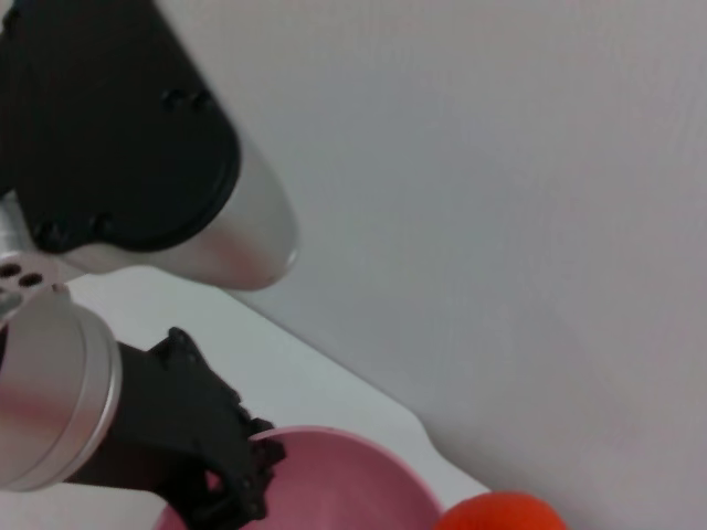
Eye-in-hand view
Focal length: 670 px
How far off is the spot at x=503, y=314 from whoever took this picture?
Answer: It's about 47.4 centimeters away.
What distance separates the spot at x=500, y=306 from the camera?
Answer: 47.3 centimeters from the camera.
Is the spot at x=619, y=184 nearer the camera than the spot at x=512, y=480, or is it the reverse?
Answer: It looks like the spot at x=619, y=184 is nearer.
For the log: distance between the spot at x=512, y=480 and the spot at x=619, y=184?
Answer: Roughly 25.2 centimeters in a straight line.
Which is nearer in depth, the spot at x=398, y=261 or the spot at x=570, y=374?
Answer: The spot at x=570, y=374 is nearer.
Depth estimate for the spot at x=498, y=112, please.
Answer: I'd estimate 42.5 centimeters.
